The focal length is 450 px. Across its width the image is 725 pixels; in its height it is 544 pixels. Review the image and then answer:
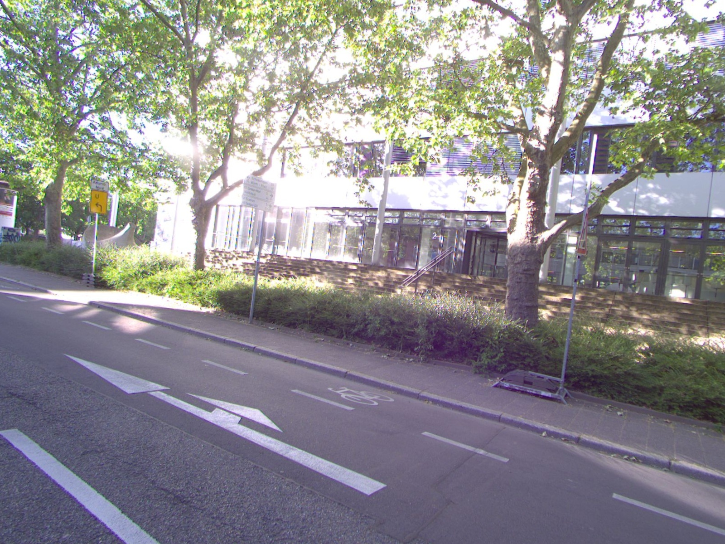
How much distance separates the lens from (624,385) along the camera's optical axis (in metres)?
6.97

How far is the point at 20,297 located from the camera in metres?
12.1

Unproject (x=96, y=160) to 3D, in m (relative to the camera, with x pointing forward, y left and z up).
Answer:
(21.57, 12.33, 4.96)

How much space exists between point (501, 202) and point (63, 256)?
1863 centimetres

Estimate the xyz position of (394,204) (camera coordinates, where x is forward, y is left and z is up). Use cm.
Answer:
(2463, -179, 356)

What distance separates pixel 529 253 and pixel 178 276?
34.3 ft

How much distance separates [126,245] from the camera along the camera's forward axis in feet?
61.5

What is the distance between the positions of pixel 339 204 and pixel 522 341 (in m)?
20.1

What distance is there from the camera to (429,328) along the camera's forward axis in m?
9.02

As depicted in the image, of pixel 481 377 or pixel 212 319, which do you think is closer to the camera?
pixel 481 377

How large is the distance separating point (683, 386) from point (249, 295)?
389 inches

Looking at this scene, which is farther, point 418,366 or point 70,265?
point 70,265

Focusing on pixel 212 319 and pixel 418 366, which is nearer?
pixel 418 366

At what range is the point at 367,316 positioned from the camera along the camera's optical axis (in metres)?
9.79

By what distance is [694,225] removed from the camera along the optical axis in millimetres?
20698

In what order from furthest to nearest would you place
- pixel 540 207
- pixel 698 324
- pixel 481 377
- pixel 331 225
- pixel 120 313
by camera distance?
pixel 331 225, pixel 698 324, pixel 120 313, pixel 540 207, pixel 481 377

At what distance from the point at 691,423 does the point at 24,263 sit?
23590mm

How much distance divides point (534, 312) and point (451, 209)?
1478 centimetres

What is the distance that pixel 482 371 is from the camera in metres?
8.07

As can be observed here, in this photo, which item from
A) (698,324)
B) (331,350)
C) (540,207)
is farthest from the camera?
(698,324)

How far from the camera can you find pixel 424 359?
8737mm

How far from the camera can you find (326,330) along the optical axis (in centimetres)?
1048

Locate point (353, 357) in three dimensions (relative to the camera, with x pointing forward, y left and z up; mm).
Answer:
(8763, 177, -1611)
